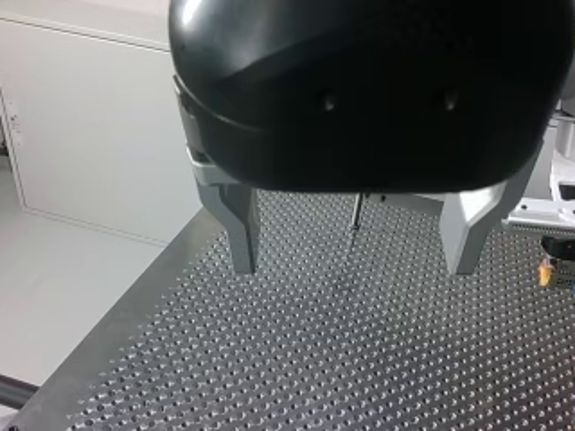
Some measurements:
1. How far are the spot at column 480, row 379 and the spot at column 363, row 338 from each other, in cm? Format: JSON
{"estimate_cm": 14.9}
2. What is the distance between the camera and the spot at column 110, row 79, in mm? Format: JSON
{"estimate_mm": 1644}
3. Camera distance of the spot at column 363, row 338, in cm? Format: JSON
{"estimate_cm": 69.1}
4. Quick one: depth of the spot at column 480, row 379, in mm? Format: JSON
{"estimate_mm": 649}
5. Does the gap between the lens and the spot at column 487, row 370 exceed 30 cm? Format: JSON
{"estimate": true}
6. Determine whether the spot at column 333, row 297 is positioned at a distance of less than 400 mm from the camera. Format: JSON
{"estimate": false}
